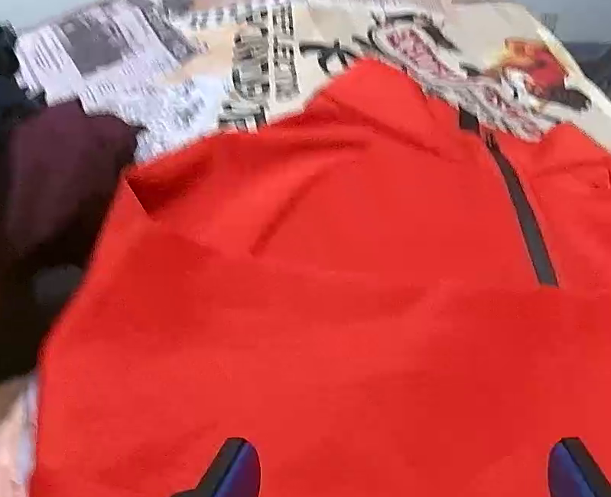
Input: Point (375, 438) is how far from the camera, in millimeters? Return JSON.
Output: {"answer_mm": 170}
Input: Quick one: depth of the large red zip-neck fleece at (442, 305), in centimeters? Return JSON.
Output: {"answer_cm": 21.0}
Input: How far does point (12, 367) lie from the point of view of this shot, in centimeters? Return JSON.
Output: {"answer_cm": 23.7}
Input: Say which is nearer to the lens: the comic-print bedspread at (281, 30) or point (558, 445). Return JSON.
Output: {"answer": "point (558, 445)"}
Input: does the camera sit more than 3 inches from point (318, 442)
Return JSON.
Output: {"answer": true}
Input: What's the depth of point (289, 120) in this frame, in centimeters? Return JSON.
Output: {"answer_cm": 28.7}
